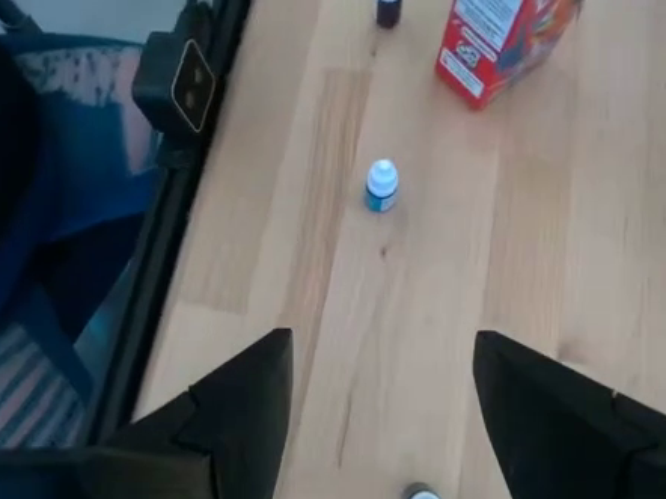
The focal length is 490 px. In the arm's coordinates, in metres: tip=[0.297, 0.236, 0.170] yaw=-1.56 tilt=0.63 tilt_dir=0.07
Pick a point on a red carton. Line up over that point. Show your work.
Red carton: at (504, 32)
Spot straight below the gripper: (376, 386)
Offset right in the image ≈ 0.070 m
Offset up in the image ≈ 0.179 m
Image right, in the arm's axes = (cos(yaw), sin(yaw)) = (cos(-1.56), sin(-1.56)) = (0.011, -1.000)
Image up, in the arm's axes = (-sin(yaw), cos(yaw)) = (1.000, 0.011)
Move = offset right × image right + offset up × image up = 0.070 × (0.011, -1.000) + 0.179 × (1.000, 0.011) = (0.180, -0.068) m
Goal = tip + move = (0.297, 0.236) + (0.180, -0.068) = (0.477, 0.168) m
Distance to move = √(0.180² + (-0.068)²) = 0.192 m
Lined up to begin with (within 0.02 m)? 0.192 ≥ 0.02, so no
